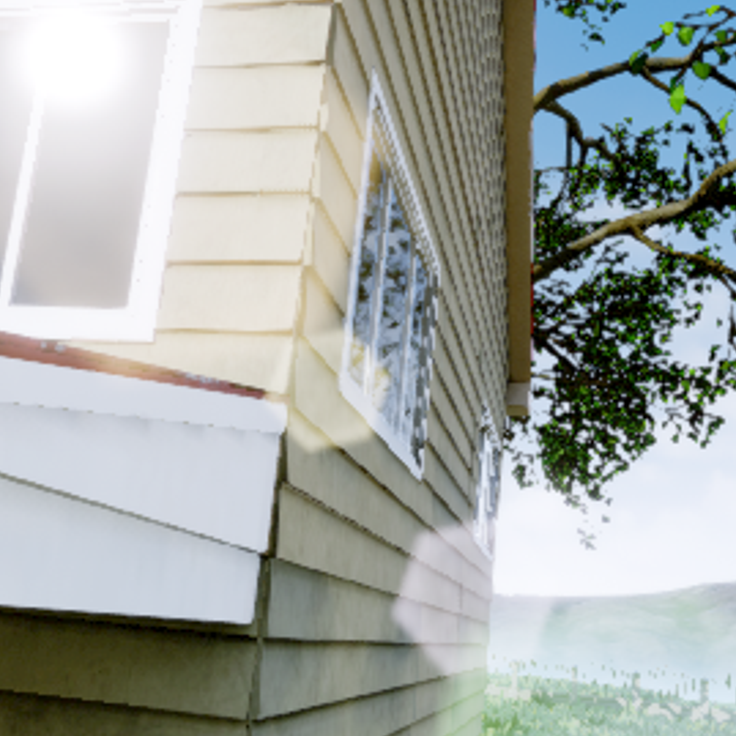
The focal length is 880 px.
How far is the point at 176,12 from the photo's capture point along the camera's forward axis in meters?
3.51

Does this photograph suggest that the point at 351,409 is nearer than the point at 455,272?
Yes

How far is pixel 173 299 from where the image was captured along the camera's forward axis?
3.11 meters

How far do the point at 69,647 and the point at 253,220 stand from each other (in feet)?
5.14

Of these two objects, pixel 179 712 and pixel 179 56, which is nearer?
pixel 179 712

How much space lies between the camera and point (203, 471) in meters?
2.28

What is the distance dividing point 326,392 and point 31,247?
122cm

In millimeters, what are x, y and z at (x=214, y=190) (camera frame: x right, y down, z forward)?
(-533, -599, 3194)

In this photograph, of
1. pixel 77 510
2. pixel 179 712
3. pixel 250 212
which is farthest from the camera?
pixel 250 212

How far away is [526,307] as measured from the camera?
1042 cm

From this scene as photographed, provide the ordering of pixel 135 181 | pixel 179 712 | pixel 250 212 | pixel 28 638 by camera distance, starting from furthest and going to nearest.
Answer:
pixel 135 181
pixel 250 212
pixel 28 638
pixel 179 712

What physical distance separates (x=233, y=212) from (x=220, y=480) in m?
1.15

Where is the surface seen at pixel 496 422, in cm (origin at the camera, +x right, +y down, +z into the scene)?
(148, 68, 997)

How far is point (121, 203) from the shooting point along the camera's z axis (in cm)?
334

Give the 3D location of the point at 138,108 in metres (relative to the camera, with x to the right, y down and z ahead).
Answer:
(-0.85, -0.94, 3.45)

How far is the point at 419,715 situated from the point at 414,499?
1.57 m

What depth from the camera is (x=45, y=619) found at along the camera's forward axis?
286 centimetres

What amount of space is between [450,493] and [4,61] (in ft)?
13.5

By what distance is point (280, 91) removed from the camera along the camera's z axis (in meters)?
3.27

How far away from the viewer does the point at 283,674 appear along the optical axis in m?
2.86

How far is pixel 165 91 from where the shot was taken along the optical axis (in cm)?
341

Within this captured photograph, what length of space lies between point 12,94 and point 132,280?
1.01m
